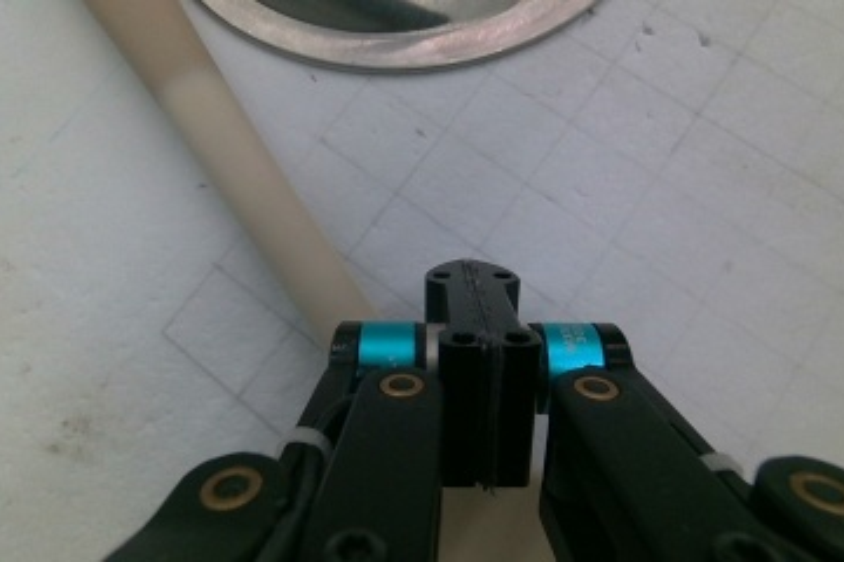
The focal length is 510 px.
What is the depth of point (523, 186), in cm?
12.1
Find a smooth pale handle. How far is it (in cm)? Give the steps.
Position in the image: (294, 244)
Endpoints: (209, 174), (259, 139)
Apparent span = sqrt((259 - 209)**2 + (174 - 139)**2) = 61 px
Real span ~ 1.5 cm
Depth = focal length * real span / apparent span = 510 * 1.5 / 61 = 12.5 cm
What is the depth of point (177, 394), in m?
0.115
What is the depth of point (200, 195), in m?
0.125
